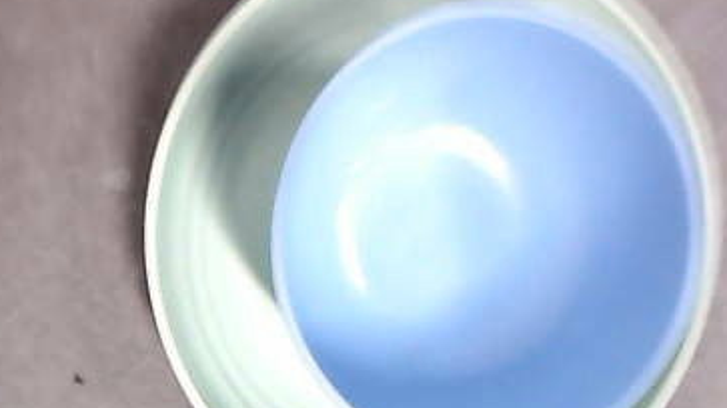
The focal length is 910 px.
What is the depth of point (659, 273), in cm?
29.5
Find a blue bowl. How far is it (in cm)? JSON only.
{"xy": [487, 223], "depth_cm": 33.1}
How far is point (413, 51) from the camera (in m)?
0.28
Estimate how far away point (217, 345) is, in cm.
30.8
